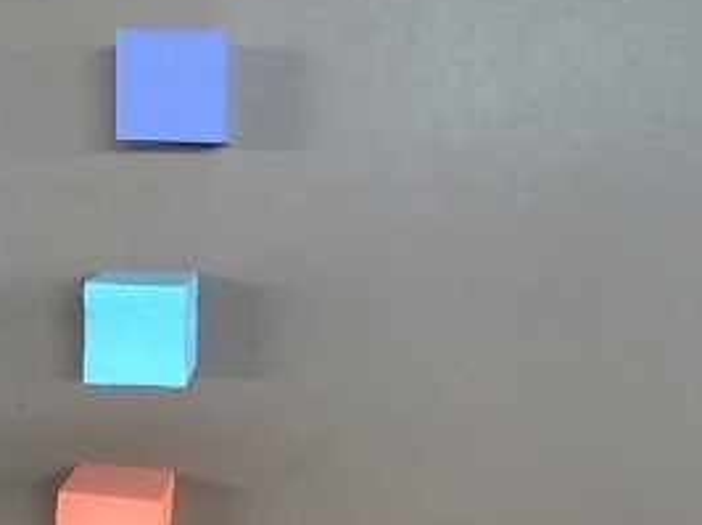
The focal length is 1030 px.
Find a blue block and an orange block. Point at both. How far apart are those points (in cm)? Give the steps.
Blue block: pixel (141, 312), depth ≈ 57.5 cm
Orange block: pixel (112, 507), depth ≈ 60.0 cm
Offset across the image ≈ 11.7 cm
Depth offset = 60.0 − 57.5 = 2.5 cm
Straight-line distance = √(offset across the image² + depth offset²) = √(11.7² + 2.5²) = 12.0 cm
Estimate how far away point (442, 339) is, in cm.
63.6
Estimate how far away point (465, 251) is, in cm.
62.6
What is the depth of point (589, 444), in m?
0.645
